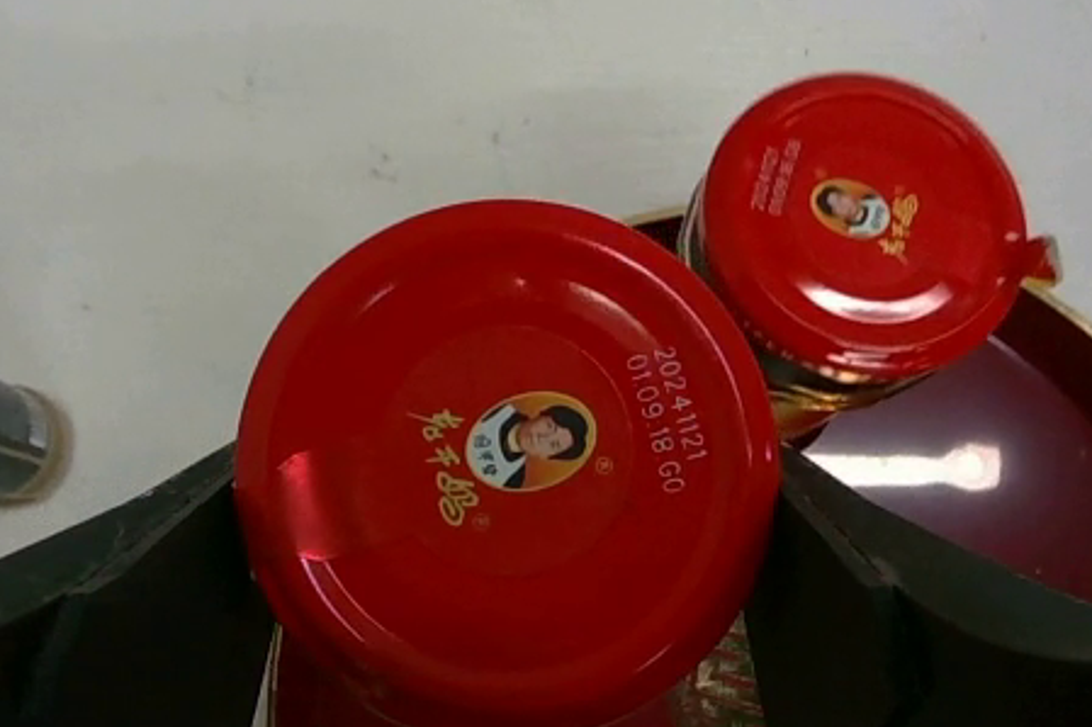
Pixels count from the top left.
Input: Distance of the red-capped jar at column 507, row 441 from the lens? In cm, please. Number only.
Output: 11.4
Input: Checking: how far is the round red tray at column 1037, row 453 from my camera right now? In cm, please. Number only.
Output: 31.5
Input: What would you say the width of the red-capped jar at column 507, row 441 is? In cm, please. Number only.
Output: 6.5
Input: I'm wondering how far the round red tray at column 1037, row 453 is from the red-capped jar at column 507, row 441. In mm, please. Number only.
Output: 264
